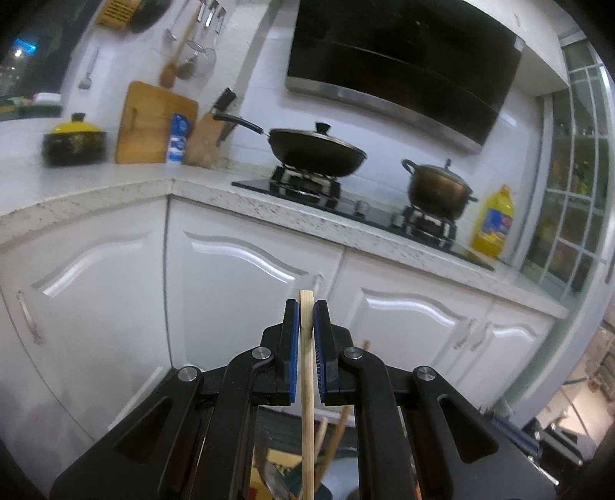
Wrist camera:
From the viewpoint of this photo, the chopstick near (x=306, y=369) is 117 mm away.
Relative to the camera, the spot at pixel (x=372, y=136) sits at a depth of 919 mm.
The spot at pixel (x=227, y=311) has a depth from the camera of 599 mm.
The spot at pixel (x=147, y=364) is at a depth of 580 mm.
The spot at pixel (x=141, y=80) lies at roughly 482 mm from the camera.
